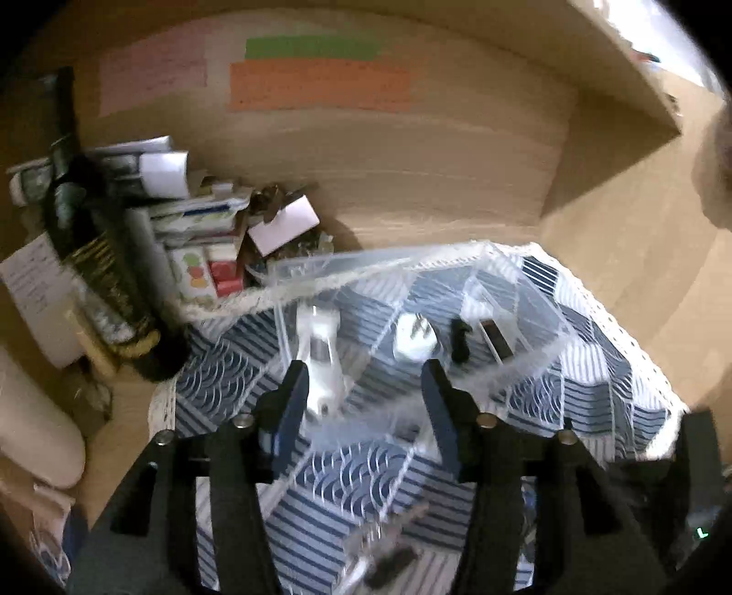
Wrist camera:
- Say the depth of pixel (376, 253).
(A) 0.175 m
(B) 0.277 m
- B
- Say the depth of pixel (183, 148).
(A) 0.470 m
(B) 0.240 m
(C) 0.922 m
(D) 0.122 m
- B
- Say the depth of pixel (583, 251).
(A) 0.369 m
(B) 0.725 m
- A
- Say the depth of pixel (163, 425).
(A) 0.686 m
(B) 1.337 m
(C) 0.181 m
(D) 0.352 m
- C
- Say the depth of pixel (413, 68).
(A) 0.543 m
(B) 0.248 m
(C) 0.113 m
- B
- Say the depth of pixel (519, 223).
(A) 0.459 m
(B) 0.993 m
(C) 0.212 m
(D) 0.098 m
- A
